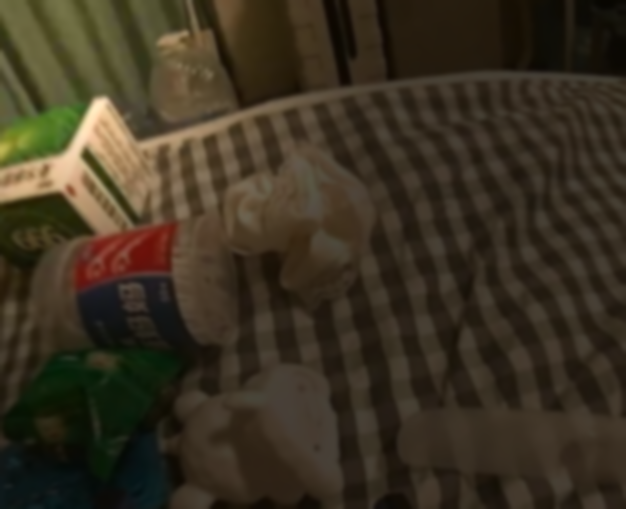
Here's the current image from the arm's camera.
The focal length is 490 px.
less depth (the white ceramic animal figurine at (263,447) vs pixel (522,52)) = The white ceramic animal figurine at (263,447).
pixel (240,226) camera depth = 9.2 inches.
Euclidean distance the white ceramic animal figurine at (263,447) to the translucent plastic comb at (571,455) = 4.6 inches.
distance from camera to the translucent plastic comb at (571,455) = 6.2 inches.
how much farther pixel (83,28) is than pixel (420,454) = 57.9 inches.
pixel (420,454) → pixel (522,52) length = 75.9 inches.
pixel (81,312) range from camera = 7.8 inches.
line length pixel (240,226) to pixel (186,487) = 4.8 inches.
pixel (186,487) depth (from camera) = 6.5 inches.
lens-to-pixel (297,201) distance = 8.5 inches.
